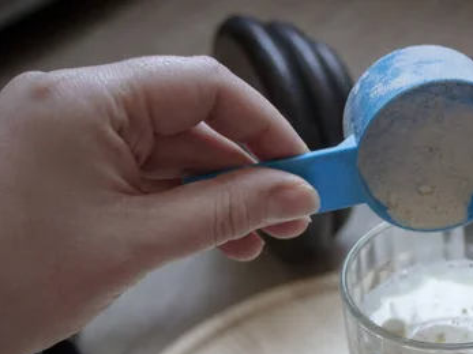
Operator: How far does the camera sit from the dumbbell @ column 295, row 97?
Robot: 0.793 metres
